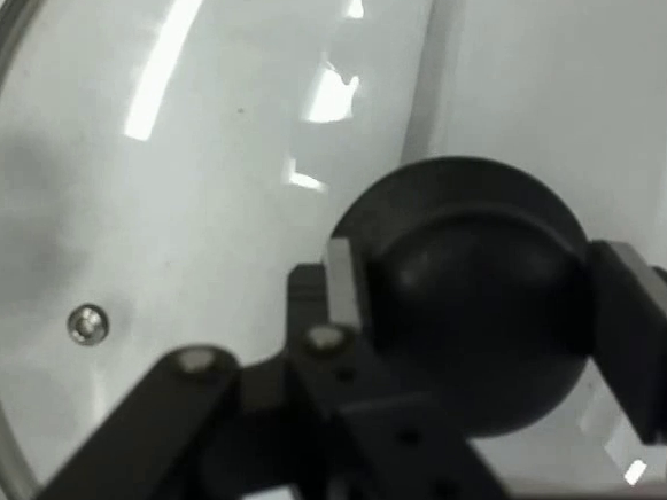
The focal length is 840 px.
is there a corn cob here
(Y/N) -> N
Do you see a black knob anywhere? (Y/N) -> Y
